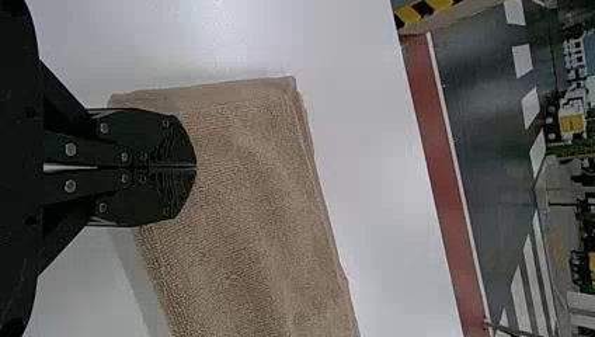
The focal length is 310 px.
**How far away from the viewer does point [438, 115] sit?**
Roughly 268.2 centimetres.

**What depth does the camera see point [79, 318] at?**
Roughly 16.7 centimetres.

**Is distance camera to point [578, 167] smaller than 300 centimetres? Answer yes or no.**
No.

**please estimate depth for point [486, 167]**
Roughly 353.6 centimetres.

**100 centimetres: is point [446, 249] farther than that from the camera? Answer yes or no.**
Yes.

